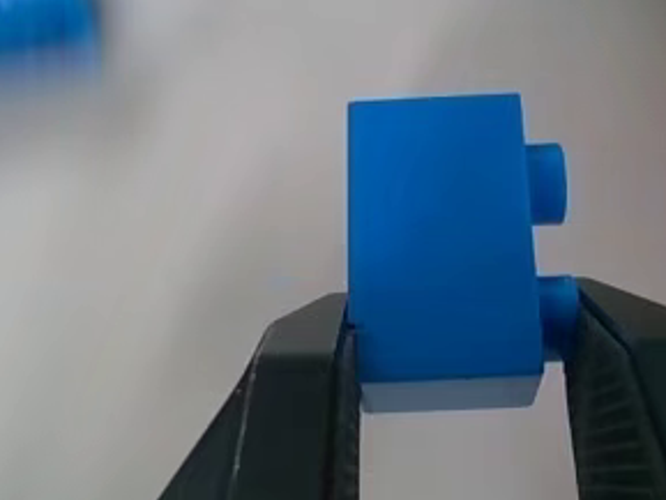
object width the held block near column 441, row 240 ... 1.9 centimeters.
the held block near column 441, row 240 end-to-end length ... 3.3 centimeters.
